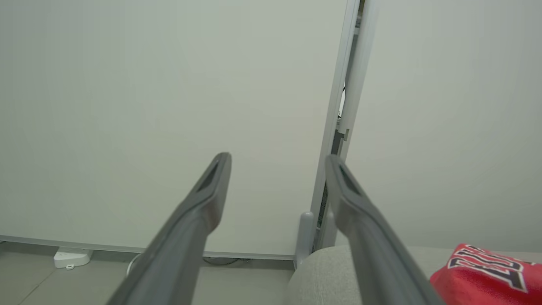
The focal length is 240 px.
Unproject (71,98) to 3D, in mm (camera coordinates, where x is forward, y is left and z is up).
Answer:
(576, 483, 132)

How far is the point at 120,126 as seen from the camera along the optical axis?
1.981ft

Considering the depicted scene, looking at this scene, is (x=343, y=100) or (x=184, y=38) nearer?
(x=184, y=38)

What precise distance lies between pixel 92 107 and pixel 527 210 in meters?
1.333

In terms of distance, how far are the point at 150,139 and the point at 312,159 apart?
0.426 meters

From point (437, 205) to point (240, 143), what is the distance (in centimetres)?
62.5

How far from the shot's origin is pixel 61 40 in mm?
534

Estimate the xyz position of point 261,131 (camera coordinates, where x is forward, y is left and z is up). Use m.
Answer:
(0.620, 0.025, 0.054)

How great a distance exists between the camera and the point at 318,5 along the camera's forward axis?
0.526 metres

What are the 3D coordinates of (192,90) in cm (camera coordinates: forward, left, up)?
(58.0, 19.1, 15.1)

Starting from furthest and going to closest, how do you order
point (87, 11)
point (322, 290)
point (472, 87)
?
point (472, 87) > point (87, 11) > point (322, 290)

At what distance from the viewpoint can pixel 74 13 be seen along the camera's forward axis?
0.518 metres

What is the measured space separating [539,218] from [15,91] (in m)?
1.591

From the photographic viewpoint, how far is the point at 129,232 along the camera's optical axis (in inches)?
27.86

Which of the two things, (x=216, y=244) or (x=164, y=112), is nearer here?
(x=164, y=112)

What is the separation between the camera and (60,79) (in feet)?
1.845

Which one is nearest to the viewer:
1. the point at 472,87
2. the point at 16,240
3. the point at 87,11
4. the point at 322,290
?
the point at 322,290

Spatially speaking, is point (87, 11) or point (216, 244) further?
point (216, 244)

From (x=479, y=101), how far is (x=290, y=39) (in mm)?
532

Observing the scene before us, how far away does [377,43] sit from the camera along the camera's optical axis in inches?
21.77

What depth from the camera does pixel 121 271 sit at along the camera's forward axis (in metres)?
0.731

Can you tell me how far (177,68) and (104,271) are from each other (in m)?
0.645

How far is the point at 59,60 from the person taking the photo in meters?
0.548
